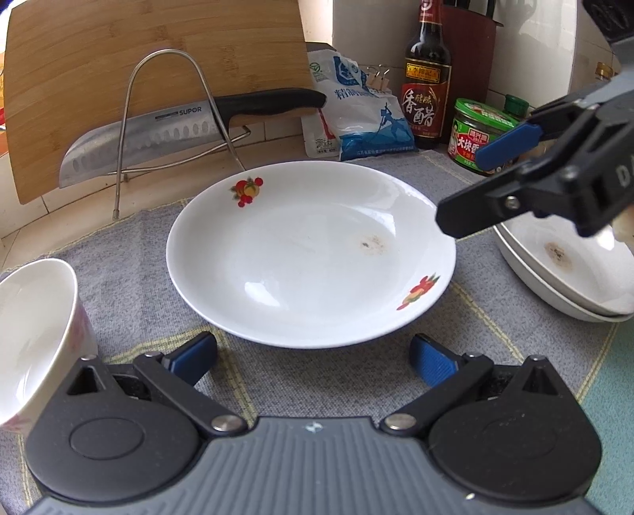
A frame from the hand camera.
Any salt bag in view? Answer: yes
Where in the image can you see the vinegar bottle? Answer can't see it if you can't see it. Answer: (x=426, y=79)
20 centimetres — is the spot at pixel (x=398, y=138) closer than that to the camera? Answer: no
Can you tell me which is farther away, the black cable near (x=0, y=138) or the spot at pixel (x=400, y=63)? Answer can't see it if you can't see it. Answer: can't see it
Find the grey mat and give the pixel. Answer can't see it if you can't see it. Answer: (x=131, y=254)
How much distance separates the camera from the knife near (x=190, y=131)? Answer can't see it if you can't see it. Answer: 25.3 centimetres
